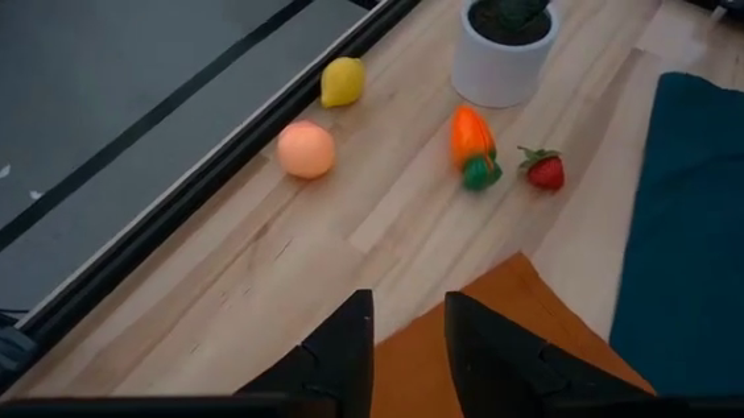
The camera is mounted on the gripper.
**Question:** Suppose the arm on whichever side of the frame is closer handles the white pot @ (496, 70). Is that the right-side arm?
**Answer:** yes

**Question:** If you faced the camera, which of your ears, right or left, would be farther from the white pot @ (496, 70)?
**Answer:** right

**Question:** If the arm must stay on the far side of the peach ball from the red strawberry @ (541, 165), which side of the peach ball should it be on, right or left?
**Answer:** left

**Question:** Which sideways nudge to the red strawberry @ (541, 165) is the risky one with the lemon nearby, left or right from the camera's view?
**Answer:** left

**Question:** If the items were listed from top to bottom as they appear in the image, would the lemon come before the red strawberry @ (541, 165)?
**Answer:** yes

